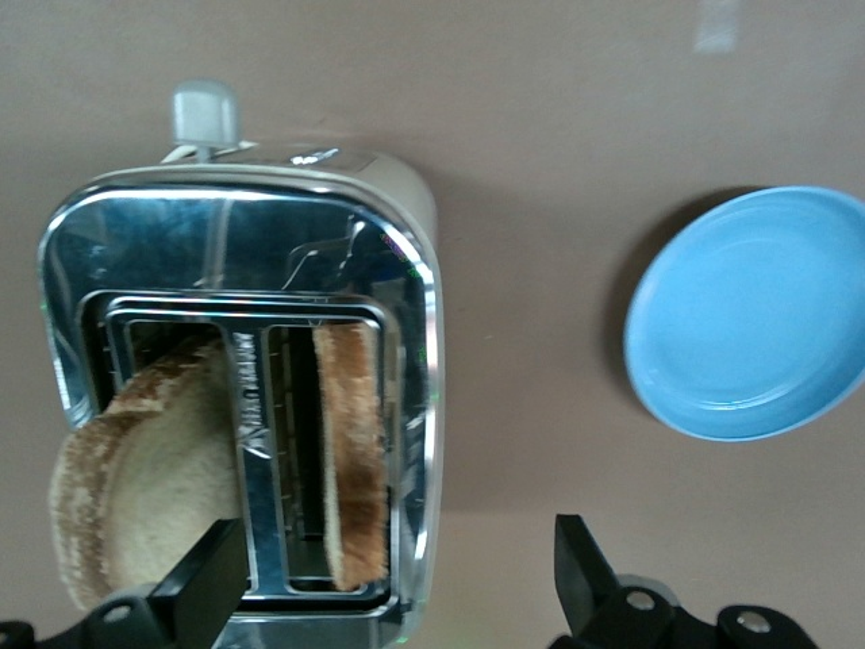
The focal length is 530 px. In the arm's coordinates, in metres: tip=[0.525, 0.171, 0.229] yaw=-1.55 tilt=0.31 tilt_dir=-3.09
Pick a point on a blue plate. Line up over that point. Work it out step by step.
Blue plate: pixel (746, 323)
Spot straight below the gripper: (409, 423)
Error right in the image ≈ 0.248 m
Error up in the image ≈ -0.033 m (measured in the arm's xy plane; from this camera angle, the point appears above the landing spot)
Image right, in the arm's axes = (cos(yaw), sin(yaw)) = (cos(-1.55), sin(-1.55)) = (0.021, -1.000)
Image up, in the arm's axes = (-sin(yaw), cos(yaw)) = (1.000, 0.021)
Move = error right × image right + error up × image up = 0.248 × (0.021, -1.000) + (-0.033) × (1.000, 0.021) = (-0.028, -0.249) m
New position = tip + move = (0.525, 0.171) + (-0.028, -0.249) = (0.497, -0.078) m
Length of the move = √((-0.028)² + (-0.249)²) = 0.251 m
Lined up before the move (within 0.02 m)? 0.251 ≥ 0.02, so no
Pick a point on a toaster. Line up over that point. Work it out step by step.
Toaster: pixel (262, 244)
Spot straight below the gripper: (409, 423)
Error right in the image ≈ -0.048 m
Error up in the image ≈ 0.079 m
Image right, in the arm's axes = (cos(yaw), sin(yaw)) = (cos(-1.55), sin(-1.55)) = (0.021, -1.000)
Image up, in the arm's axes = (-sin(yaw), cos(yaw)) = (1.000, 0.021)
Move = error right × image right + error up × image up = -0.048 × (0.021, -1.000) + 0.079 × (1.000, 0.021) = (0.078, 0.050) m
New position = tip + move = (0.525, 0.171) + (0.078, 0.050) = (0.603, 0.221) m
Length of the move = √(0.078² + 0.050²) = 0.093 m
Lined up before the move (within 0.02 m)? 0.093 ≥ 0.02, so no
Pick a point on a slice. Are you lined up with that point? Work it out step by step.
Slice: pixel (356, 496)
Spot straight below the gripper: (409, 423)
Error right in the image ≈ -0.020 m
Error up in the image ≈ -0.013 m
Image right, in the arm's axes = (cos(yaw), sin(yaw)) = (cos(-1.55), sin(-1.55)) = (0.021, -1.000)
Image up, in the arm's axes = (-sin(yaw), cos(yaw)) = (1.000, 0.021)
Move = error right × image right + error up × image up = -0.020 × (0.021, -1.000) + (-0.013) × (1.000, 0.021) = (-0.013, 0.020) m
New position = tip + move = (0.525, 0.171) + (-0.013, 0.020) = (0.512, 0.191) m
Length of the move = √((-0.013)² + 0.020²) = 0.024 m
Lined up (within 0.02 m)? 0.024 ≥ 0.02, so no
